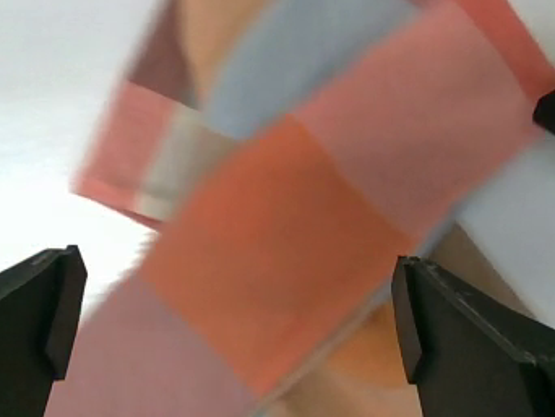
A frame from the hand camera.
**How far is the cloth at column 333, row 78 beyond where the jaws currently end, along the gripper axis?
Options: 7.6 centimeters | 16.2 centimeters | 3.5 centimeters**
16.2 centimeters

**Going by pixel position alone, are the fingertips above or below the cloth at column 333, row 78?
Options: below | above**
below

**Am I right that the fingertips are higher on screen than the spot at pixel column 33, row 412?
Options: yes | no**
yes

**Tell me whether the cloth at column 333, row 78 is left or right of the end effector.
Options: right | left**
right

